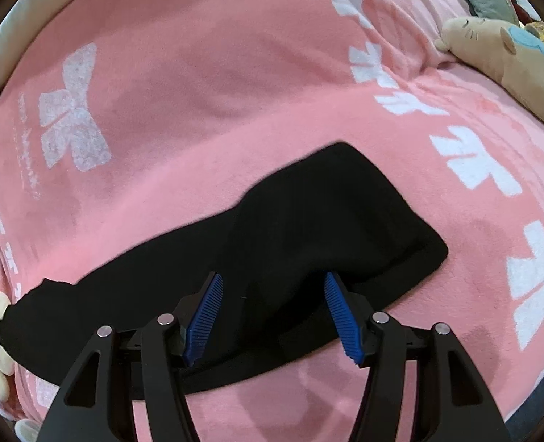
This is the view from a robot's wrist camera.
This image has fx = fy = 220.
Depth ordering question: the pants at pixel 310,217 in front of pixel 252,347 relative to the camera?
No

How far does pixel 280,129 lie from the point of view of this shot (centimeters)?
27.5

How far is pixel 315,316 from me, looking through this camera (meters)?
0.118

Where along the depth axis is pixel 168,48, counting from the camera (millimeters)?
261

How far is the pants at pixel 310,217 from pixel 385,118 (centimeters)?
18.4

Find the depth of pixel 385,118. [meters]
0.224

